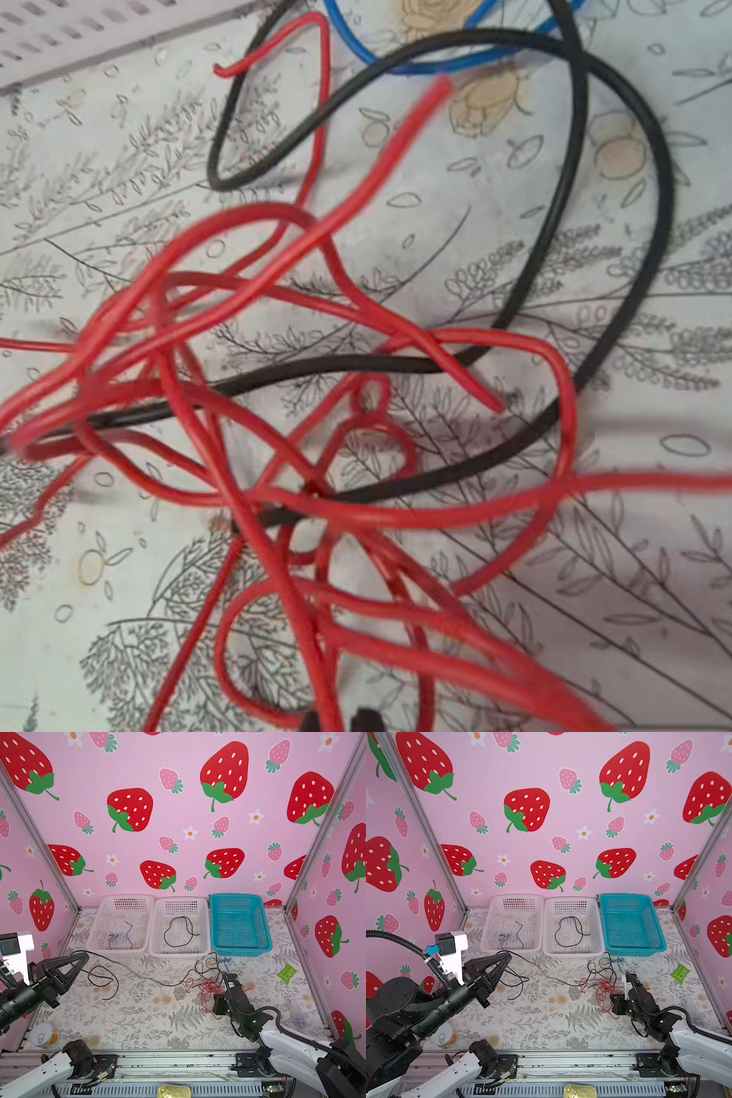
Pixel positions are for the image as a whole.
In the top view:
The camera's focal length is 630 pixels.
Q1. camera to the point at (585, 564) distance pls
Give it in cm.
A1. about 12.0 cm

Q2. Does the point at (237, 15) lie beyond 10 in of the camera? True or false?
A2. false

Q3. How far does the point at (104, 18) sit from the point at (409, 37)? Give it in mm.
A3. about 106 mm

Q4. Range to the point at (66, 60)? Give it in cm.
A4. about 23.5 cm

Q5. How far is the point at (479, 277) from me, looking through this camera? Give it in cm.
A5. about 14.9 cm

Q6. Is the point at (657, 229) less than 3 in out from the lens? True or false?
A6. false

